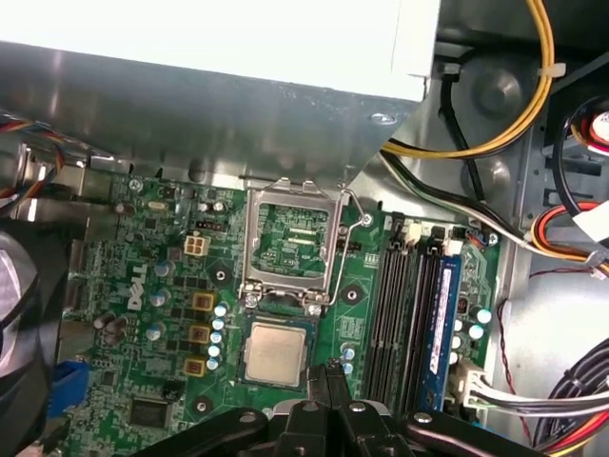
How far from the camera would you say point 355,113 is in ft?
0.283

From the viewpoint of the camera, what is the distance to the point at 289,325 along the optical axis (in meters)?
0.210

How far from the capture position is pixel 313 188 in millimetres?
194

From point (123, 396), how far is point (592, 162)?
12.06 inches

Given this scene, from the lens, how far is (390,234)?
210mm

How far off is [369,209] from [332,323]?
6.8cm

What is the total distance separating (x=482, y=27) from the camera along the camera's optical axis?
0.208 meters

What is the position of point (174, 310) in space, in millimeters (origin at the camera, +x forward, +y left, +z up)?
(214, 74, -44)

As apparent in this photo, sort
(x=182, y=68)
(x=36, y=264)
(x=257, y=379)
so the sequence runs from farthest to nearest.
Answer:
1. (x=257, y=379)
2. (x=36, y=264)
3. (x=182, y=68)

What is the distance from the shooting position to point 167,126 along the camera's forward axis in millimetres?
126

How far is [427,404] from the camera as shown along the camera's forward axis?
19.4cm

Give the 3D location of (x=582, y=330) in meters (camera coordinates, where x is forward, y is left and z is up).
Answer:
(0.228, -0.170, -0.060)

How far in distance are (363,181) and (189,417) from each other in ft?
0.559

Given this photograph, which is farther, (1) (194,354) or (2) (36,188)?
(1) (194,354)

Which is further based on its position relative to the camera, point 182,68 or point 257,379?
point 257,379

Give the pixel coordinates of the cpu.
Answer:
(276, 352)

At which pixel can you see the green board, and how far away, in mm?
(362, 286), 215 mm

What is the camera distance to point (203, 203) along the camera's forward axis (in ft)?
0.707

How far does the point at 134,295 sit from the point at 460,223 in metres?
0.193
